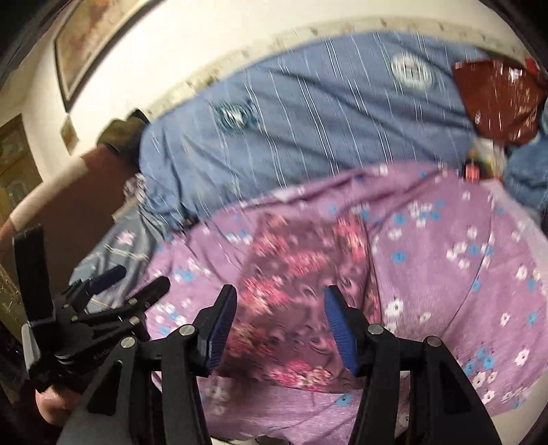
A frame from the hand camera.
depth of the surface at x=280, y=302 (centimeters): 26
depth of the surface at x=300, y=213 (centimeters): 48
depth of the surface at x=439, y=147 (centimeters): 40
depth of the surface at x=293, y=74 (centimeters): 45
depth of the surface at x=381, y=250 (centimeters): 31
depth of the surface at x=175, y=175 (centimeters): 67
